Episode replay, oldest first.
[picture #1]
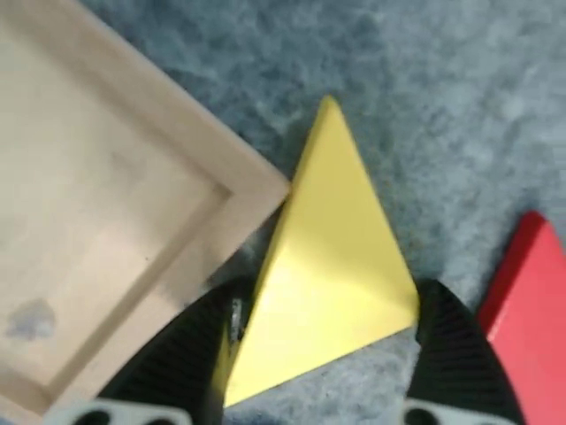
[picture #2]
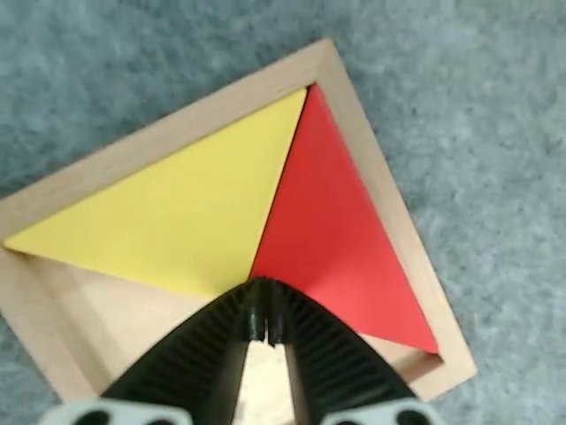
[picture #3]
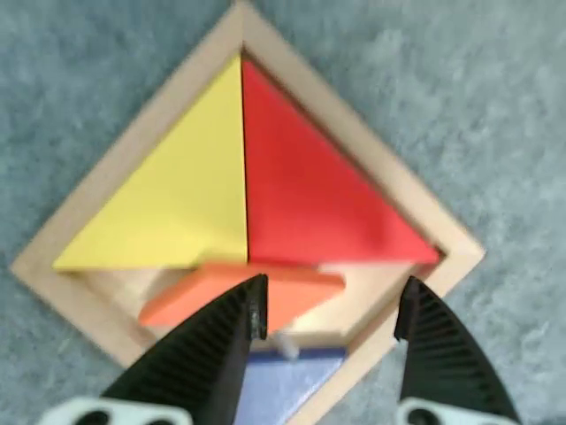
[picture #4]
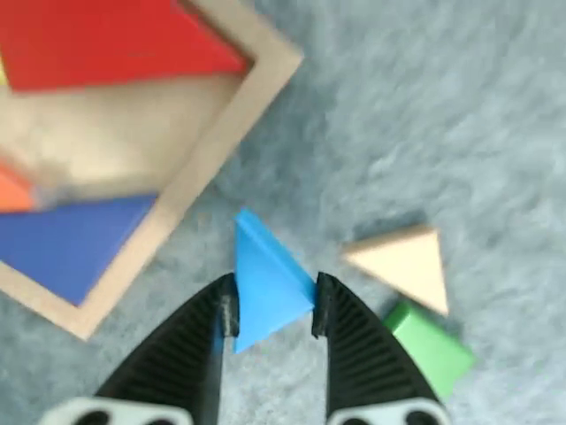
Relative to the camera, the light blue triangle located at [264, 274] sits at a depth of 11 cm.
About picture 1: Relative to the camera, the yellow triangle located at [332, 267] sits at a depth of 10 cm.
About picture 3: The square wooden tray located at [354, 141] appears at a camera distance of 14 cm.
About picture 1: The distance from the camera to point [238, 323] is 11 cm.
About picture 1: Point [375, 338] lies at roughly 11 cm from the camera.
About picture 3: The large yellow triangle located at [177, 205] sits 14 cm from the camera.
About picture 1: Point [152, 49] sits 9 cm from the camera.
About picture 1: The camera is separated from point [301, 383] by 13 cm.
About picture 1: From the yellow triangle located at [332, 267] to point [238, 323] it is 3 cm.
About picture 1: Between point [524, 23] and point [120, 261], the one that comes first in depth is point [524, 23].
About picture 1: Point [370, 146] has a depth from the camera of 10 cm.
